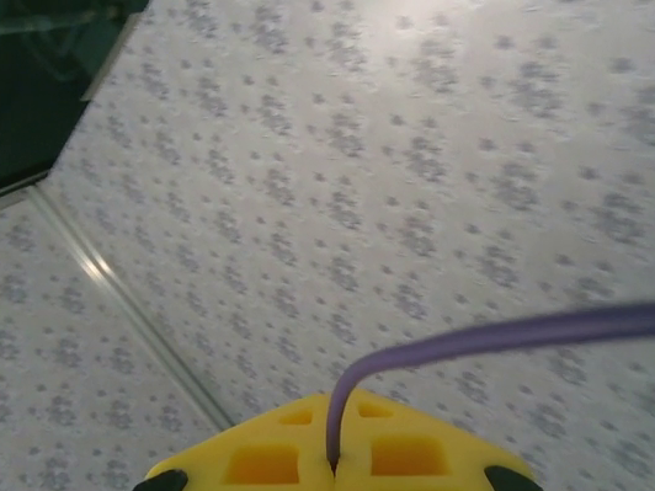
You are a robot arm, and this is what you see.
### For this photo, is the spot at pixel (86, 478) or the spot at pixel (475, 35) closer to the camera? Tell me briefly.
The spot at pixel (475, 35).

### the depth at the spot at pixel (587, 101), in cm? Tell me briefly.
I'd say 37.2 cm.

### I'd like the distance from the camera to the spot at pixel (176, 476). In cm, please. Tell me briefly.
About 6.3 cm from the camera.

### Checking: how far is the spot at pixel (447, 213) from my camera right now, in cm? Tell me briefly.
I'd say 47.9 cm.

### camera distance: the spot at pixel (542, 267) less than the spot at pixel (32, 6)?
Yes.

